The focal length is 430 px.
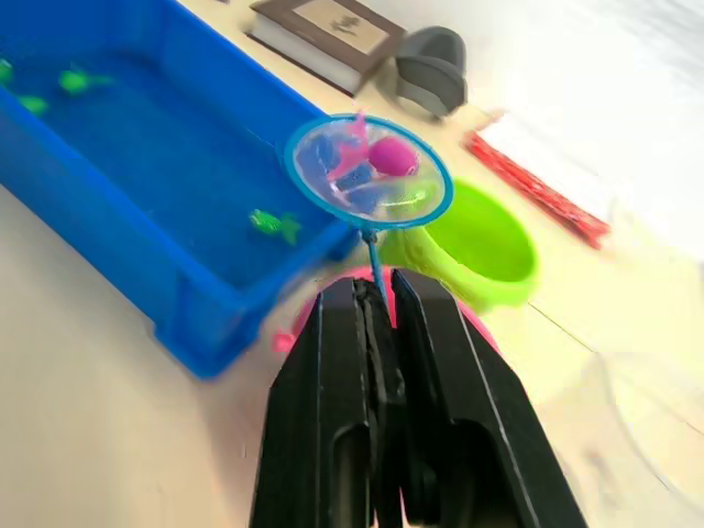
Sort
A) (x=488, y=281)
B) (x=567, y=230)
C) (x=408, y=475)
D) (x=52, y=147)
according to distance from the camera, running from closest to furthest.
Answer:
1. (x=408, y=475)
2. (x=52, y=147)
3. (x=488, y=281)
4. (x=567, y=230)

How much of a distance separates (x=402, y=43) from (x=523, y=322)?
41.3 centimetres

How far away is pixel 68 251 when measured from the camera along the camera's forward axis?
0.247m

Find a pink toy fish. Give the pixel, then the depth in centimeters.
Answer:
(392, 155), 19.0 centimeters

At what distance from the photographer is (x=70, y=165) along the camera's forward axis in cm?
19.7

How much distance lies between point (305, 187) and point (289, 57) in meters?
0.380

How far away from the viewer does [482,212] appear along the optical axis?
35.2 centimetres

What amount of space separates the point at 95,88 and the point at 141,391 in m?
0.247

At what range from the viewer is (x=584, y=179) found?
1.956 ft

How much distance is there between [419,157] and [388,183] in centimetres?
2.3

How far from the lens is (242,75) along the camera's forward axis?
0.342m

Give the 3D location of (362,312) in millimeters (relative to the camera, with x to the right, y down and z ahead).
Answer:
(2, 9, 74)

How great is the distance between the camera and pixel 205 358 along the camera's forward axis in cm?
23.0

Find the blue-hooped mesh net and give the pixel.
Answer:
(370, 172)

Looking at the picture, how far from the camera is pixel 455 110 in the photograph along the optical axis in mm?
566

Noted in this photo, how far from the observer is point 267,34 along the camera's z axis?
508 millimetres

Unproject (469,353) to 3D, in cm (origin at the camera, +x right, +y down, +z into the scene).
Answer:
(1.7, 1.4, 6.4)

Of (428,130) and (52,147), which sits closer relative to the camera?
(52,147)

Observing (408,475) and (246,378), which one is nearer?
(408,475)
